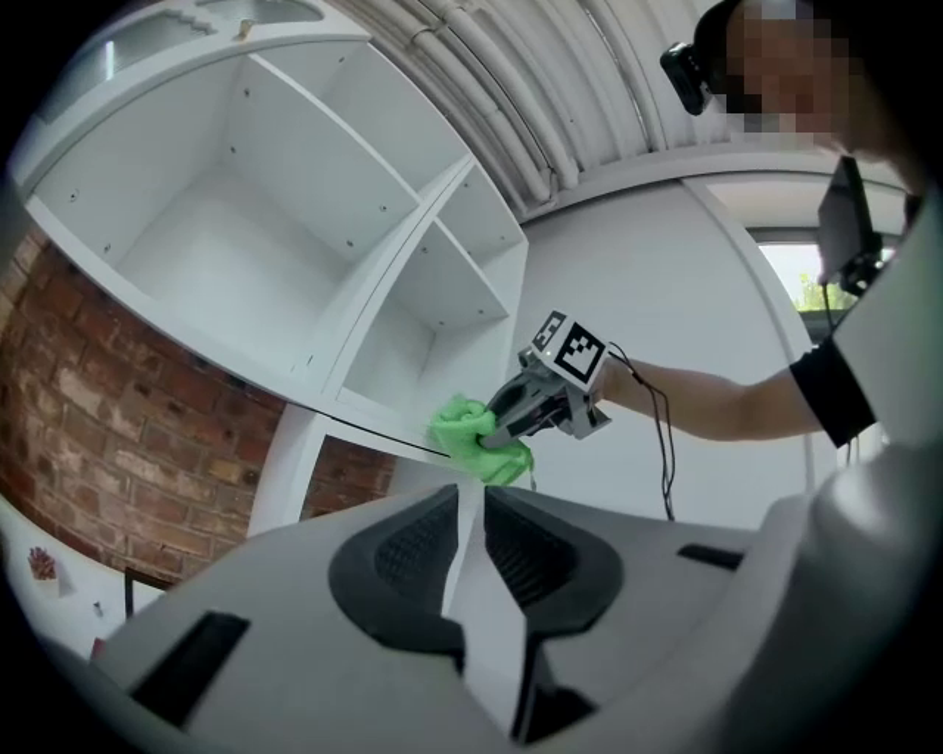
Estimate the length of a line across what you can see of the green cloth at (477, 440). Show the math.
Actual span ≈ 13.0 cm
Edges: (443, 406), (516, 479)
Span in pixels = √((516 - 443)² + (479 - 406)²) = 103 px
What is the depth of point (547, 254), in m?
1.087
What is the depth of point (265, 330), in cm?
31.0
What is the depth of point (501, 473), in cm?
26.3
